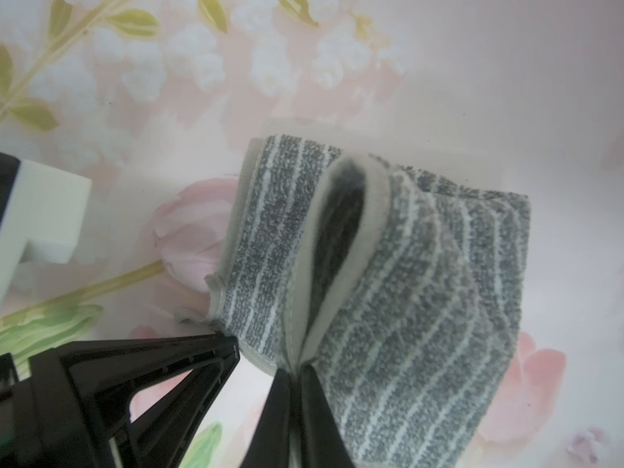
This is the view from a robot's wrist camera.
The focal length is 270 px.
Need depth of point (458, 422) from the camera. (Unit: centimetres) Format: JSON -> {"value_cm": 12.5}
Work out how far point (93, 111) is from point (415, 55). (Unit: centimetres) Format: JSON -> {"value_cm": 18.6}
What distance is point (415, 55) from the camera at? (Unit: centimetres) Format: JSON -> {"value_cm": 14.8}
